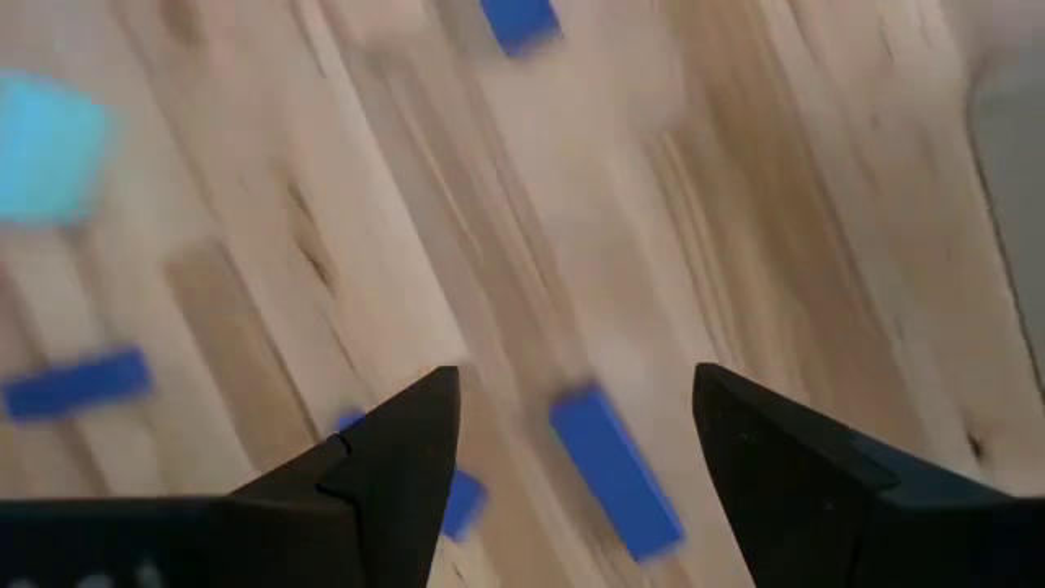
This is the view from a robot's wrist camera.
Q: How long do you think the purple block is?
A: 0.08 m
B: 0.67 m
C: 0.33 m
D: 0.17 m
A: A
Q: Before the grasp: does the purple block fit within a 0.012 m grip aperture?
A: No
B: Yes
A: A
